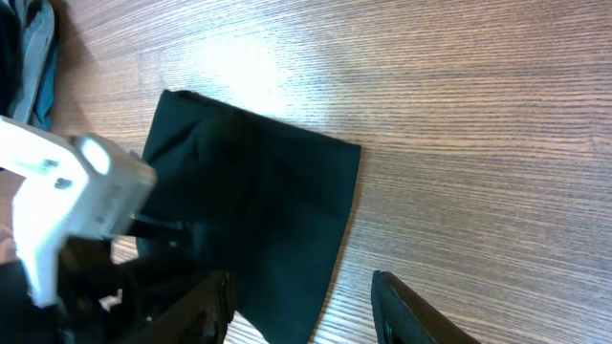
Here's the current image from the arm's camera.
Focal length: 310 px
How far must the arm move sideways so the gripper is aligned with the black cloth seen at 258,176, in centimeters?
Roughly 4.2 cm to the left.

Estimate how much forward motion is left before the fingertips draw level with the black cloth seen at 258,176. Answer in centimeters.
Close to 18.5 cm.

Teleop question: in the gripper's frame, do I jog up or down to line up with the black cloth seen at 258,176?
Move the gripper down.

